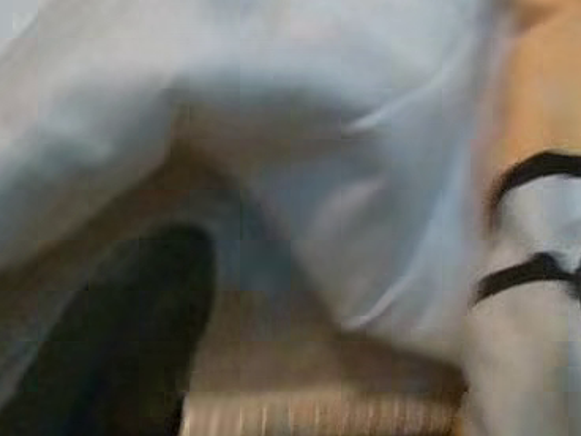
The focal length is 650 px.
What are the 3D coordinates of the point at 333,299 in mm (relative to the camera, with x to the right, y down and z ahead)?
(11, 20, 155)

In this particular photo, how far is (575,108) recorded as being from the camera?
0.151 meters

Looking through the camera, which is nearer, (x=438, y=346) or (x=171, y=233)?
(x=171, y=233)

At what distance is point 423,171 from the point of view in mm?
154

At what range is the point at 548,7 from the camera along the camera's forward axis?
0.178m

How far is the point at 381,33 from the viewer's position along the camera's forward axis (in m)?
0.165

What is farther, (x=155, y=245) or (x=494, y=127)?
(x=494, y=127)

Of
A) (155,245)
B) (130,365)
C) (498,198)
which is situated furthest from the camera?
(498,198)

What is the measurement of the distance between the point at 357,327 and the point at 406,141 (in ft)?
0.155

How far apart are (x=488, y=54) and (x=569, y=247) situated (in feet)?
0.220

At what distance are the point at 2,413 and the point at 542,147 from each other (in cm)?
12.6

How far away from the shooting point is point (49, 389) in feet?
0.210

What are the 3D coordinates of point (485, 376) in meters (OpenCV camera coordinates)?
(0.040, 0.032, 0.126)

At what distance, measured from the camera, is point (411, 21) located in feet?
0.571

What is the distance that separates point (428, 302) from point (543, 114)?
0.055 meters

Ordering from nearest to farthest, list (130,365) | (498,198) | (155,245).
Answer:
1. (130,365)
2. (155,245)
3. (498,198)

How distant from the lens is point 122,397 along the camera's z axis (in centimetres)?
6.7

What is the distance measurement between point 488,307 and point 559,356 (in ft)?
0.065

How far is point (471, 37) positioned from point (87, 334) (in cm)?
14.3

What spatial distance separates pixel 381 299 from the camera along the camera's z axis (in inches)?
5.97

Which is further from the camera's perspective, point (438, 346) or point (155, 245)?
point (438, 346)

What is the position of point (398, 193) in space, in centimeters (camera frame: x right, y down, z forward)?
(2.6, -0.6, 15.3)

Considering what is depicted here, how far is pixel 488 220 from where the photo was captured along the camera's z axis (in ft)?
0.491
